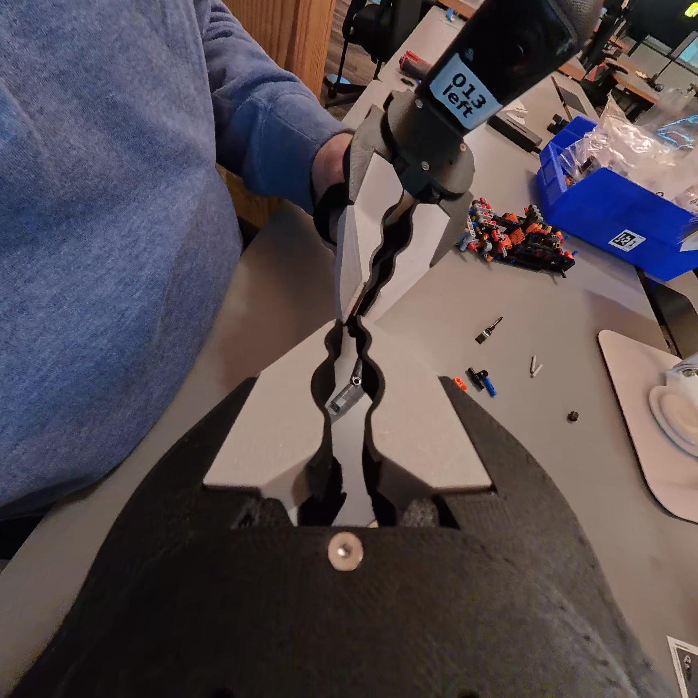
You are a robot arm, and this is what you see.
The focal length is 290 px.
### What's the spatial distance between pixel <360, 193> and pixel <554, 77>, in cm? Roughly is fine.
177 cm.

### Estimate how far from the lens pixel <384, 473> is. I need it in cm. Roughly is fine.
7 cm.

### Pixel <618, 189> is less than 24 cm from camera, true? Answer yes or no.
No.

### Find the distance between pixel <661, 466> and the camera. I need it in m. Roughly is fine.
0.31 m.

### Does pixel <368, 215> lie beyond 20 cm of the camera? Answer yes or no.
No.

